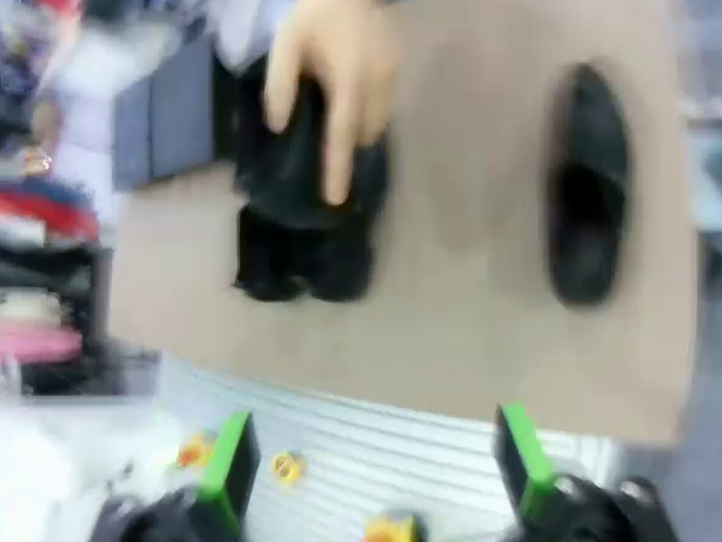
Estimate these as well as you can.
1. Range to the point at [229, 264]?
74.7 centimeters
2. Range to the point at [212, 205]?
80.0 centimeters
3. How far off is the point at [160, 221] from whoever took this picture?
91.4 centimeters
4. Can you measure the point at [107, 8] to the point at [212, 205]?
280.0 centimeters
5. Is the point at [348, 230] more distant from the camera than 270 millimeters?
Yes
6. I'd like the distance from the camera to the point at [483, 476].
57.9 centimeters
